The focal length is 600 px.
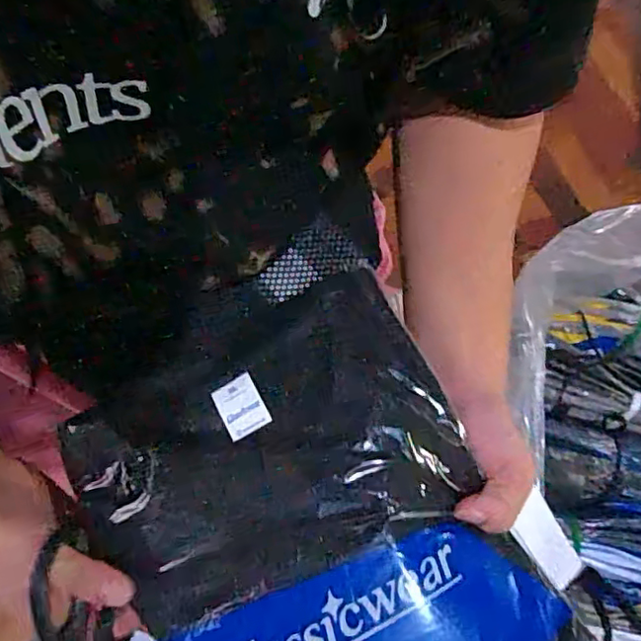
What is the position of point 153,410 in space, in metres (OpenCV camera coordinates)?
(-0.096, 0.053, 0.335)

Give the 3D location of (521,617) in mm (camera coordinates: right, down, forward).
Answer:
(104, 155, 293)

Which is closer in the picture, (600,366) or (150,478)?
(150,478)

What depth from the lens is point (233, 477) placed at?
1.066ft

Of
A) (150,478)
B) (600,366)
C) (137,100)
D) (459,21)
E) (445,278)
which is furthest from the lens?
(600,366)

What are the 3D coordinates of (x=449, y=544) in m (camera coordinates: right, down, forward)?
(0.068, 0.121, 0.305)

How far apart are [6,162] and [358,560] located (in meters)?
0.242

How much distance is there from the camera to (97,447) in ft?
1.102

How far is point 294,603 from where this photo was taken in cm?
29.2

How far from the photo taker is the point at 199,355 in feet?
1.124

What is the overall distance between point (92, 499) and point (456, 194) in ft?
0.890

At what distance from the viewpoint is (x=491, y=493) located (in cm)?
31.6

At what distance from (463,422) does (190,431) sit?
15.6 centimetres

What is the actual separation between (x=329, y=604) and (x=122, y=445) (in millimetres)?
146

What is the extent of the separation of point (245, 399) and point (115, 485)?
89mm

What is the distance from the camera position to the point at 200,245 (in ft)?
1.106

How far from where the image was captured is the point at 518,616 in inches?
11.52

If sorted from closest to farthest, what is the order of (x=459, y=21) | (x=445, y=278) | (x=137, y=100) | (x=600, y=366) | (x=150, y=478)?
1. (x=137, y=100)
2. (x=459, y=21)
3. (x=150, y=478)
4. (x=445, y=278)
5. (x=600, y=366)

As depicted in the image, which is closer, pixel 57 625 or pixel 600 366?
pixel 57 625

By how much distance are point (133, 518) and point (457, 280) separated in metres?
0.231

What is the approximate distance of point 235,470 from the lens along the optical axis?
1.070 feet

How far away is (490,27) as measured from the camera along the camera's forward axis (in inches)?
11.45

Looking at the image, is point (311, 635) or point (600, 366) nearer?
point (311, 635)
